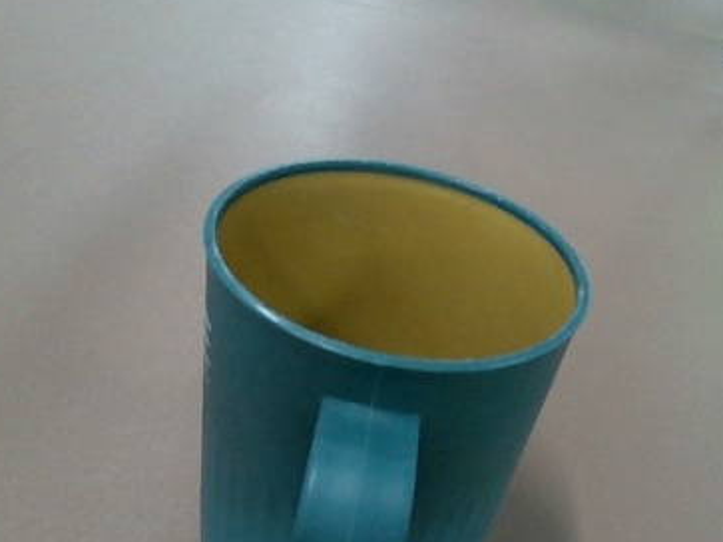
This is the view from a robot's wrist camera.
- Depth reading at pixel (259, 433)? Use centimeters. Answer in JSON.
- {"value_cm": 14.6}
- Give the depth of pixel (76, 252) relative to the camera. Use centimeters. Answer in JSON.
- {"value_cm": 30.6}
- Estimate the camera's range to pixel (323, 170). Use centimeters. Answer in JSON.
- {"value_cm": 18.9}
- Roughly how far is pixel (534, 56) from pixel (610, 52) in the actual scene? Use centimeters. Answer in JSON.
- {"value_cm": 10.2}
